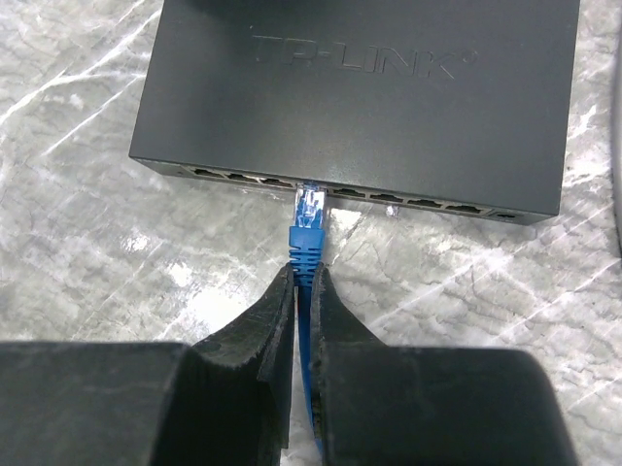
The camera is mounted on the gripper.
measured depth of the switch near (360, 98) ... 15 centimetres
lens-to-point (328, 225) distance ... 16 centimetres
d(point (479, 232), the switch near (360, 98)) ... 7 centimetres
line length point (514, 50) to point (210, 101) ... 12 centimetres
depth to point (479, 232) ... 15 centimetres
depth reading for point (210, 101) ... 15 centimetres
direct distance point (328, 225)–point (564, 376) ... 11 centimetres
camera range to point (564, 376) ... 14 centimetres
